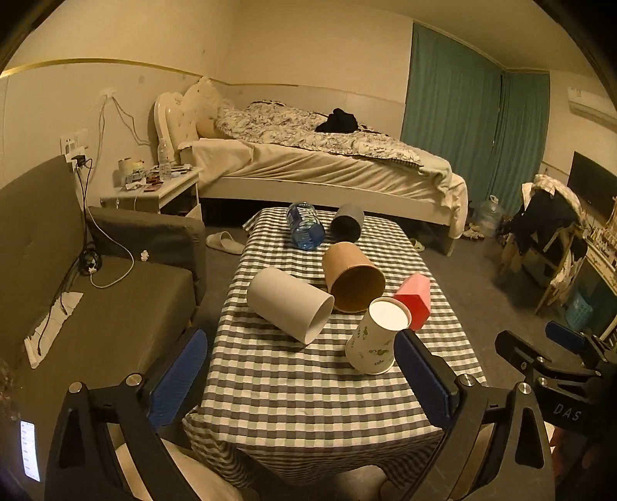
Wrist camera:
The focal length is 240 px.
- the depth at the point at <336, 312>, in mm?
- 359 millimeters.
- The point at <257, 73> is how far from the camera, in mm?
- 2084 millimeters.
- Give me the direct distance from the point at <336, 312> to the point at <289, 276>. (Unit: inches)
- 4.0 inches.
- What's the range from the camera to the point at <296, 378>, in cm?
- 26.0 centimeters.
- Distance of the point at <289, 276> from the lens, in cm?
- 31.4 centimeters.
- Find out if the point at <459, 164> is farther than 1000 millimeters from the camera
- Yep.
